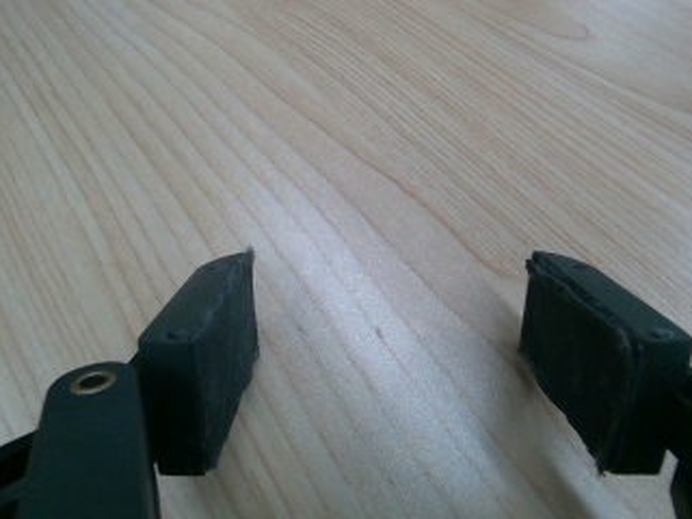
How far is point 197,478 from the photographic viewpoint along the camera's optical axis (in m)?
0.093

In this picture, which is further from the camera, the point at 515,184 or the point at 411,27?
the point at 411,27

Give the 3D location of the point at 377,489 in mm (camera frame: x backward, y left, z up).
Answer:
(-92, -6, -45)

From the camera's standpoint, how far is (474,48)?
0.525 feet

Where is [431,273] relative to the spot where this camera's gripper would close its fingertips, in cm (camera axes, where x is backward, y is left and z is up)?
(-0.4, -1.1, 0.3)

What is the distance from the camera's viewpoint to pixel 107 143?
13.9cm

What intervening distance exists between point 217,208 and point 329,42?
0.077 m

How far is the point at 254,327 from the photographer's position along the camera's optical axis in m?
0.101

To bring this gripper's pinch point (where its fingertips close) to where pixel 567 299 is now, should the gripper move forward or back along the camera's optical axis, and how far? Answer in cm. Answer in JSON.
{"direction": "back", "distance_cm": 3.6}

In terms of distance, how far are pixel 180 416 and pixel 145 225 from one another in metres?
0.074

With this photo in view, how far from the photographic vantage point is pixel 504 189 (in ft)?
0.424

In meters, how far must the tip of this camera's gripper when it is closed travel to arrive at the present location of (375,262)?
0.008

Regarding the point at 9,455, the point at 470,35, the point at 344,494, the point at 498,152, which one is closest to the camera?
the point at 9,455

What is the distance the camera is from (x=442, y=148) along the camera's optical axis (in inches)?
5.40

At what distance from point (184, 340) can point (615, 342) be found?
5.9cm

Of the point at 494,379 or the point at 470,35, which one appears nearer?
the point at 494,379

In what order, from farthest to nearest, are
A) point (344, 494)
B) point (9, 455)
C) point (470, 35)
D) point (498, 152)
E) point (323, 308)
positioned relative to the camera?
1. point (470, 35)
2. point (498, 152)
3. point (323, 308)
4. point (344, 494)
5. point (9, 455)

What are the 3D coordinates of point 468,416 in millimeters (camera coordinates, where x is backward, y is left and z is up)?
(-99, -26, -33)

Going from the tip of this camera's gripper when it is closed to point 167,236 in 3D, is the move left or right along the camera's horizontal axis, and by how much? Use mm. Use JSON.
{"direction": "left", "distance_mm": 57}

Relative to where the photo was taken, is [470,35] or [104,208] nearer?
[104,208]

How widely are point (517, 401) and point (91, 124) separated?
0.465 ft

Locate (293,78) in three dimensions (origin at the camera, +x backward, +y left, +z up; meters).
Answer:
(-0.153, 0.017, 0.059)

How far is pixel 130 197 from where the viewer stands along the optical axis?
12.9 centimetres

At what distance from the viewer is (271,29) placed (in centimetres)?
16.7

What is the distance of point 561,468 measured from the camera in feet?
0.306

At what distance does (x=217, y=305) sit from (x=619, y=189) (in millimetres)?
114

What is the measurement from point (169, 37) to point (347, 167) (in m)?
0.087
